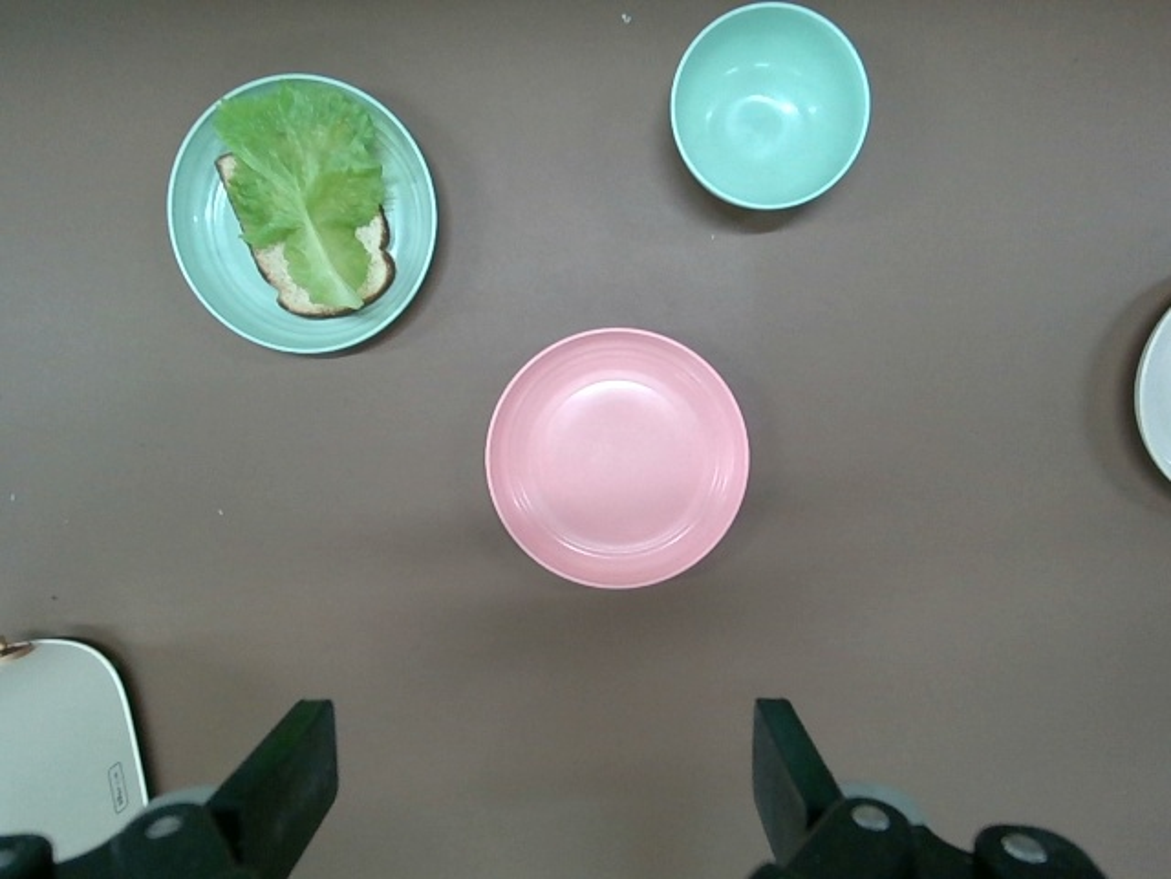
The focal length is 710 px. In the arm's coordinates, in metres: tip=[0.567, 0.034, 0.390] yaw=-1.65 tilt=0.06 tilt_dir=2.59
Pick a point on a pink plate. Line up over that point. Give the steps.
Pink plate: pixel (619, 460)
Going straight down, the gripper lands at: (592, 455)
Error right in the image ≈ 0.020 m
Error up in the image ≈ -0.004 m
Image right, in the arm's axes = (cos(yaw), sin(yaw)) = (cos(-1.65), sin(-1.65)) = (-0.079, -0.997)
Image up, in the arm's axes = (-sin(yaw), cos(yaw)) = (0.997, -0.079)
Move = error right · image right + error up · image up = 0.020 · (-0.079, -0.997) + (-0.004) · (0.997, -0.079) = (-0.006, -0.020) m
New position = tip + move = (0.567, 0.034) + (-0.006, -0.020) = (0.561, 0.014) m
Distance to move = √((-0.006)² + (-0.020)²) = 0.021 m
Lined up to begin with (within 0.02 m)? 0.021 ≥ 0.02, so no
